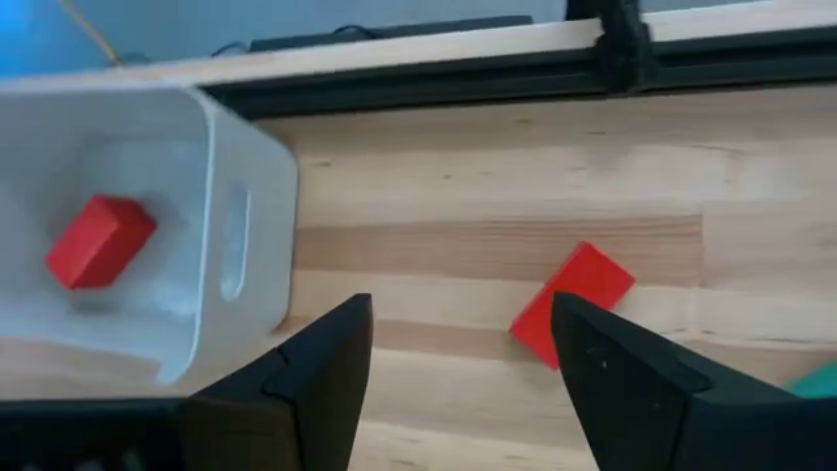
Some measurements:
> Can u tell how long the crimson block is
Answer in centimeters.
6.9
